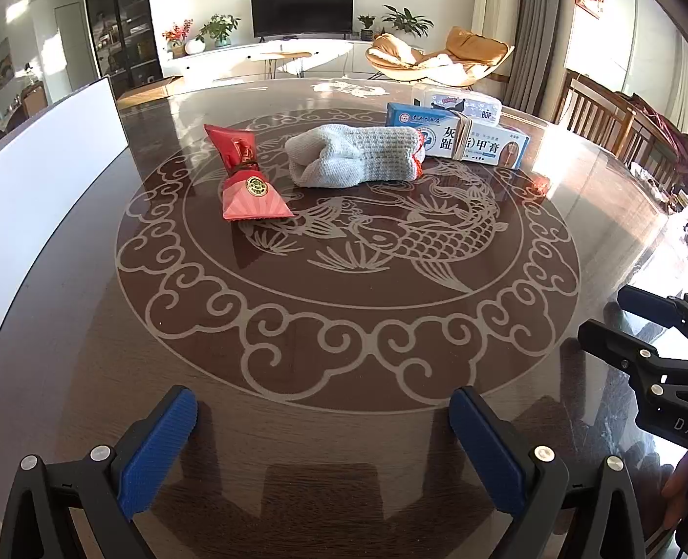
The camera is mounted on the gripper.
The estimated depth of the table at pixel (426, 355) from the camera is 13 centimetres.
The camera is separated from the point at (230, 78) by 213 centimetres.
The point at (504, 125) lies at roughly 23 centimetres from the camera.
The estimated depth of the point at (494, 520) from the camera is 8 centimetres.
